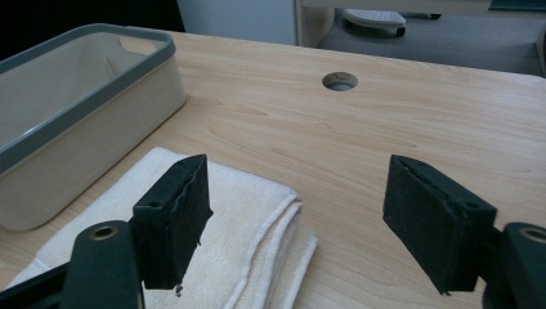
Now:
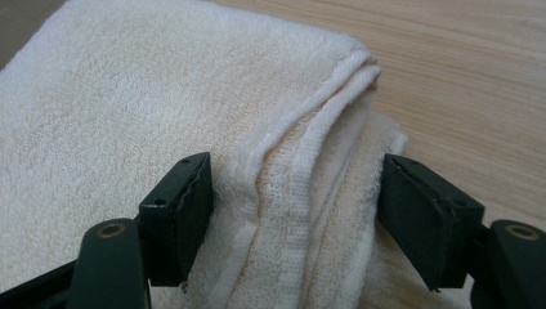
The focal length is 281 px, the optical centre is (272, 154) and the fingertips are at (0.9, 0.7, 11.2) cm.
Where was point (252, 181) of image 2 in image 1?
[249, 257]
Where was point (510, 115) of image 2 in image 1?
[371, 228]
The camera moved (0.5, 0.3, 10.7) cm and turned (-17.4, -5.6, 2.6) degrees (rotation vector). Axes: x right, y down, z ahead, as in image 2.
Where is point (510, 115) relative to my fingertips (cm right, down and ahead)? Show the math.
Match in image 1: (371, 228)
Lens distortion: small
Corrected for the turn = (371, 228) rotated by (17.4, 5.6, -2.6) degrees = (401, 137)
Parallax in x = 401 - 510 = -109 px
Pixels from centre = 401 - 272 = 129 px
Depth = (focal length × move right - pixels from centre × move ahead) / parallax = (281 × 0.5 - 129 × 10.7) / (-109) = (140.5 - 1380.3) / (-109) = -1239.8 / (-109) = 11.4 cm
Right of the camera = (x - centre x) × depth / focal length = (510 - 272) × 11.4 / 281 = 9.7 cm
Down from the camera = (y - centre y) × depth / focal length = (115 - 154) × 11.4 / 281 = -1.6 cm
Offset = (right, down, depth) - fingertips = (9.7, -1.6, 11.4) - (0.9, 0.7, 11.2) = (8.8, -2.3, 0.2) cm
Between the fingers? no
